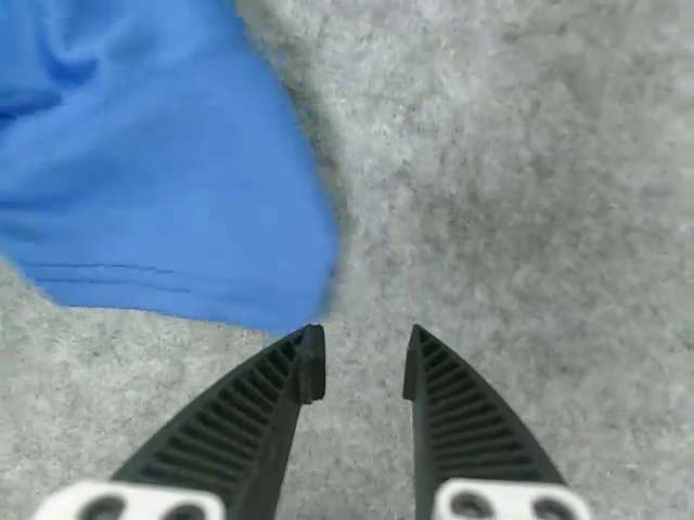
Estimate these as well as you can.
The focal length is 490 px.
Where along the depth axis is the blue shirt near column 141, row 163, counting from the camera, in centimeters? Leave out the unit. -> 17.6
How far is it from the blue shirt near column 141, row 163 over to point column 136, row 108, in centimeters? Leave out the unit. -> 1.9
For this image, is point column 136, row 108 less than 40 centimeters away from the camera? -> yes
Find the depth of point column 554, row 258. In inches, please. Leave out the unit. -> 7.8
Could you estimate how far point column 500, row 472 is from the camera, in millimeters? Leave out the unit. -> 81
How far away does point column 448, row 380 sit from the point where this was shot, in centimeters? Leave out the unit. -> 10.8
